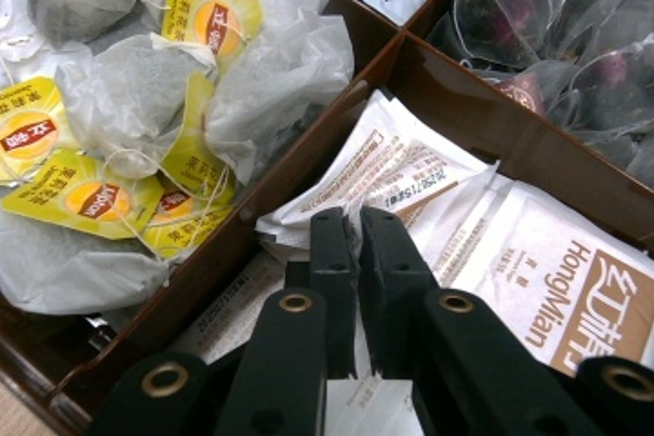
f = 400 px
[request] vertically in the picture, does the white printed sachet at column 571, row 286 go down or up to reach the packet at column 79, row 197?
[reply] up
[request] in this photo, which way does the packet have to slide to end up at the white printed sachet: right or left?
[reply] right
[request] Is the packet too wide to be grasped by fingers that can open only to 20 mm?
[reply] yes
